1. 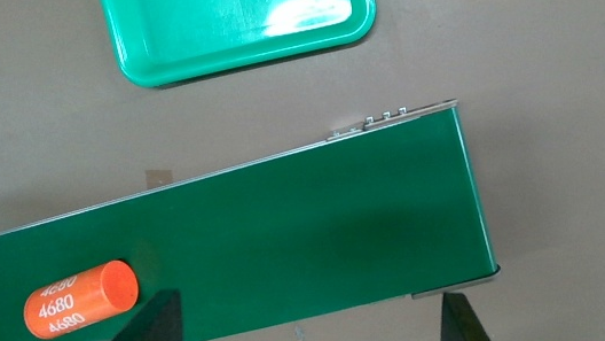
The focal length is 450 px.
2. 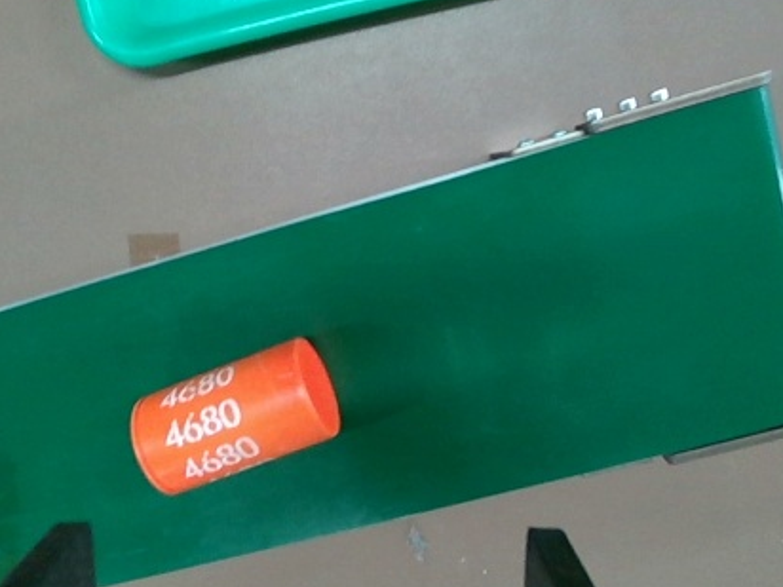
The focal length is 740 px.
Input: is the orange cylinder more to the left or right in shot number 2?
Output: Left.
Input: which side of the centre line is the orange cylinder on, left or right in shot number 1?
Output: Left.
